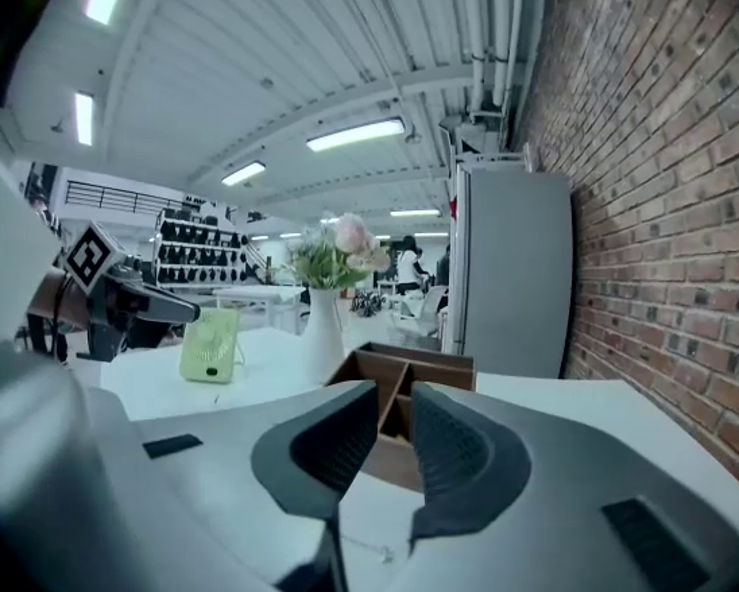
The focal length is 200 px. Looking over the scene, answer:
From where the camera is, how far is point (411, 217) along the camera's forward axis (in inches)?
163.55

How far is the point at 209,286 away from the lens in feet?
13.022

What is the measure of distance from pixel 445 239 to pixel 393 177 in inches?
64.78

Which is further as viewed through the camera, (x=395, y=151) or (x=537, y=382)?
(x=395, y=151)

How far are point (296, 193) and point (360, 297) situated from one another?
286.7 centimetres

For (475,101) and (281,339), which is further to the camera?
(475,101)

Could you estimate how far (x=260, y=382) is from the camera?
16.37 inches

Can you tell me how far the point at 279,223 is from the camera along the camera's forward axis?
14.449ft

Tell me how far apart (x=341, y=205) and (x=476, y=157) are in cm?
373.6

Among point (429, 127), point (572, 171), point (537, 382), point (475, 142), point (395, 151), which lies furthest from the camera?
point (395, 151)

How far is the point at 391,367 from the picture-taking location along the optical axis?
300 millimetres

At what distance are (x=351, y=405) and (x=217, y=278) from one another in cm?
535.6

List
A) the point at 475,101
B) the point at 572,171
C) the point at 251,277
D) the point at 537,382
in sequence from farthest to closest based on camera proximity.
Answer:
1. the point at 251,277
2. the point at 475,101
3. the point at 572,171
4. the point at 537,382

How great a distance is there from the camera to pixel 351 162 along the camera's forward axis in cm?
321.0

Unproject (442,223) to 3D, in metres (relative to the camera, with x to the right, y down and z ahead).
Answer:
(1.520, -1.527, 3.933)

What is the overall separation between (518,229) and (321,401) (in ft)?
3.263

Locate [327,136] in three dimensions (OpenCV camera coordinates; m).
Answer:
(-0.536, -1.811, 1.974)

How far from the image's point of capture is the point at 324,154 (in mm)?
2951

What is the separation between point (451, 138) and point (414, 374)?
261.6 centimetres

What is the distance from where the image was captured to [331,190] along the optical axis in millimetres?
3983

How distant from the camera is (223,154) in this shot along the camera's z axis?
2701 mm

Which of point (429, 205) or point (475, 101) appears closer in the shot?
point (475, 101)

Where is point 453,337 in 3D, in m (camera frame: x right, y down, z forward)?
(0.395, 0.203, 0.910)
